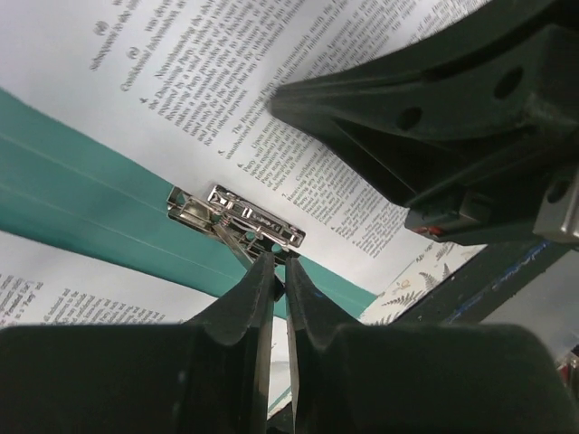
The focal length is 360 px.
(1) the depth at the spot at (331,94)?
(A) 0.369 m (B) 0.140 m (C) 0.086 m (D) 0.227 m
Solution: B
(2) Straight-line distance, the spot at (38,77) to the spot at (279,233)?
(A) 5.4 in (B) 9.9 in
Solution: A
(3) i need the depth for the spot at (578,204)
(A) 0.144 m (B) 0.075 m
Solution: B
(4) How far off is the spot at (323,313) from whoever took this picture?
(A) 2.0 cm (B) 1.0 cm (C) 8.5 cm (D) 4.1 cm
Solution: C
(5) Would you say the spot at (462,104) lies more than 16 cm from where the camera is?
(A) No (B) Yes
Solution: A
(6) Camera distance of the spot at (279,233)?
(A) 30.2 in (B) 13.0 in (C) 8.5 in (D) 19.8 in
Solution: C
